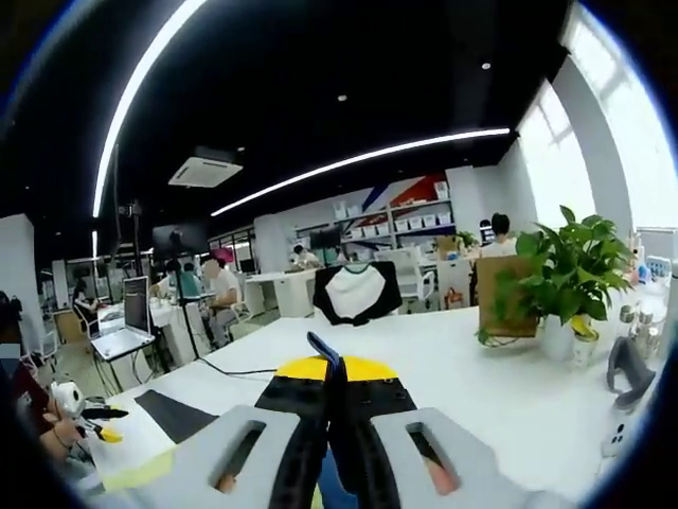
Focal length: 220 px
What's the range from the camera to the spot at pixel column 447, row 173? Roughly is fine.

Somewhere near 438 cm.

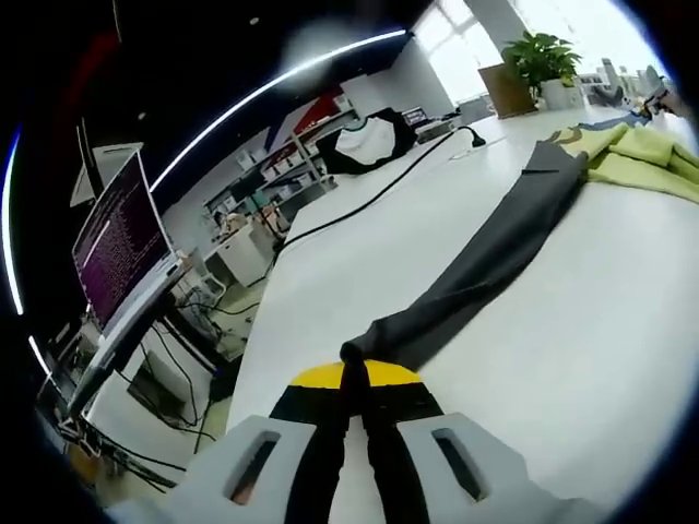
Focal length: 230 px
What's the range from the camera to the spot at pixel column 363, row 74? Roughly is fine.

Somewhere near 404 cm.

